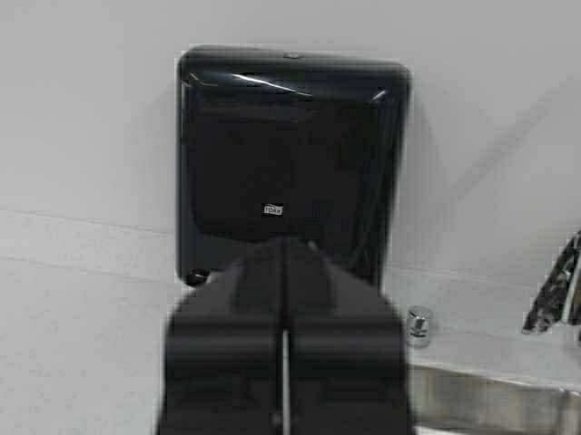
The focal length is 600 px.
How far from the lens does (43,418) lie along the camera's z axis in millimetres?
735

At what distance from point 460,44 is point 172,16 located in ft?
1.364

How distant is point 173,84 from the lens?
0.923 meters

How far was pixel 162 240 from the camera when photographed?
3.368 feet

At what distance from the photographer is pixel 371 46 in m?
0.856

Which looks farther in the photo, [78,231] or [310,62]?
[78,231]

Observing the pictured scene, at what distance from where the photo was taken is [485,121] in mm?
865

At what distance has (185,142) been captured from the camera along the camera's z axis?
79.0 cm

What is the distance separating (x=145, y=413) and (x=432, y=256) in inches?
19.19

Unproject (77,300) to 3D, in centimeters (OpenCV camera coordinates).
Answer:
(-35.0, 10.7, 98.4)

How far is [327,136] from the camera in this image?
2.435 ft

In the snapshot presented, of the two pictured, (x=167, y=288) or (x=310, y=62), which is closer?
(x=310, y=62)

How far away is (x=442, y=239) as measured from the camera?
0.937 m

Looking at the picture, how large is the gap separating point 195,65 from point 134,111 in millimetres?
221

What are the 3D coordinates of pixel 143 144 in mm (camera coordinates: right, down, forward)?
(-238, -146, 969)

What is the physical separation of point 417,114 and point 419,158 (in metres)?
0.065

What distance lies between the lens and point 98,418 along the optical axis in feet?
2.431

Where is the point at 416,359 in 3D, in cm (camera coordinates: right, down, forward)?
(18.7, 18.7, 90.6)

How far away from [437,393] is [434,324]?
0.394 ft

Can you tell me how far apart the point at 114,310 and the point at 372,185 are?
47.3cm

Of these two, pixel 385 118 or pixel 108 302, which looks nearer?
pixel 385 118
